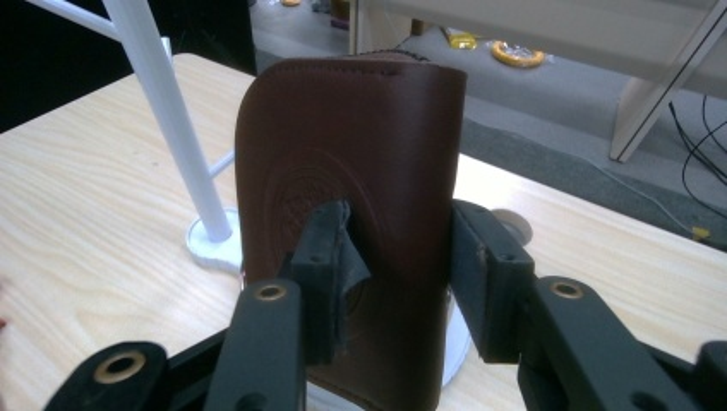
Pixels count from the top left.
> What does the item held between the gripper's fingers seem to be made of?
Brown leather
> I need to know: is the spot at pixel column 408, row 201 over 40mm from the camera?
Yes.
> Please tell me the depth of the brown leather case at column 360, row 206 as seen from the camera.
94mm.
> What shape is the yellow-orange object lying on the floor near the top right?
A ring
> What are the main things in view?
Gripper fingers, brown case, white rack, wooden table, cables, yellow-orange ring on the floor
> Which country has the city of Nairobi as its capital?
Nairobi is the capital of Kenya.
